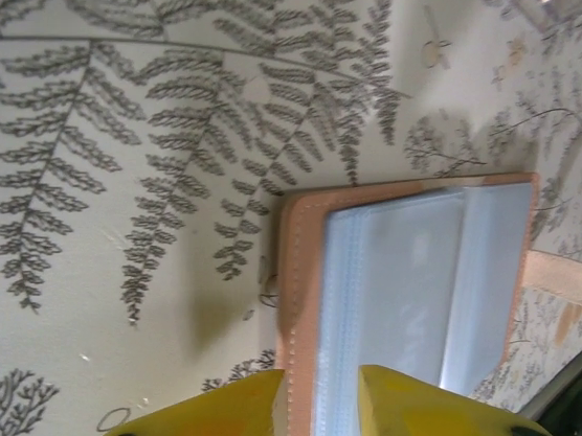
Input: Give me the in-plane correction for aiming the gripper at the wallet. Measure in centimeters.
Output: Right by 2.6 centimeters and up by 0.5 centimeters.
